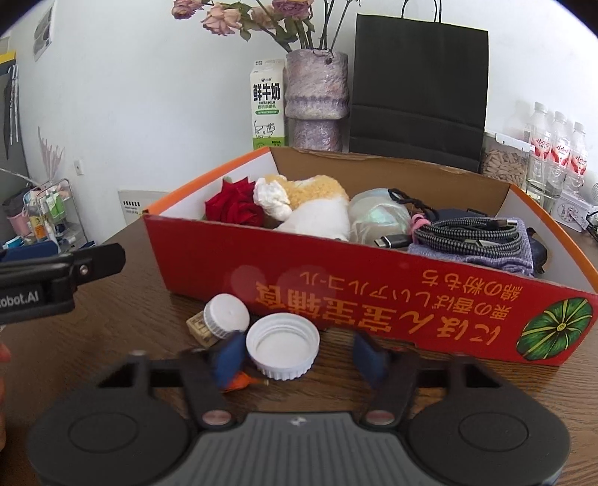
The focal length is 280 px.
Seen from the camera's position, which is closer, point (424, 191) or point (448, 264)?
point (448, 264)

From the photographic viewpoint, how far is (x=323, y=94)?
17.55 inches

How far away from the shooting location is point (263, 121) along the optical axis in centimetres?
53.8

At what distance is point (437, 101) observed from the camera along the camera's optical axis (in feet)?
1.256

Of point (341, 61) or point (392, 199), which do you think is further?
point (341, 61)

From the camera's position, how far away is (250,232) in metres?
0.144

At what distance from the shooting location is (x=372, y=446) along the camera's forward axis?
0.151ft

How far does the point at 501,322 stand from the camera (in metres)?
0.127

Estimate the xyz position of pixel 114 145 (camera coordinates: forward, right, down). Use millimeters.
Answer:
(855, -750, -503)

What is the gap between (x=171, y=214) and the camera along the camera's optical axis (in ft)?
0.621

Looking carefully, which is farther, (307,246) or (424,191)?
(424,191)

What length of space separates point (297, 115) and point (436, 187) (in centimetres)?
32.1

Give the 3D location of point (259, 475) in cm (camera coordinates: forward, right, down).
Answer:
(3.9, -0.7, 3.6)

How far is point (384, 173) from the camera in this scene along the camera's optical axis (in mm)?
316

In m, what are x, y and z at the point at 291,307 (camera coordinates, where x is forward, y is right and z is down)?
(0.171, -0.005, 0.023)

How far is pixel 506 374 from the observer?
0.137m

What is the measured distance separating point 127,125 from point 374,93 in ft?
2.885

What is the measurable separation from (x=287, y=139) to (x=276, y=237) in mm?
504

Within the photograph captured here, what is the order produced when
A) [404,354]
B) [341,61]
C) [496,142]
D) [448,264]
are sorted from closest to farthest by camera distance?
[404,354] < [448,264] < [496,142] < [341,61]

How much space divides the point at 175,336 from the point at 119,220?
4.004ft

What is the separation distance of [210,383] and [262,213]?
0.177 meters

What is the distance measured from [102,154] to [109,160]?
0.198ft

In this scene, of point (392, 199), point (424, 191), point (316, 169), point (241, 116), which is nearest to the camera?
point (392, 199)
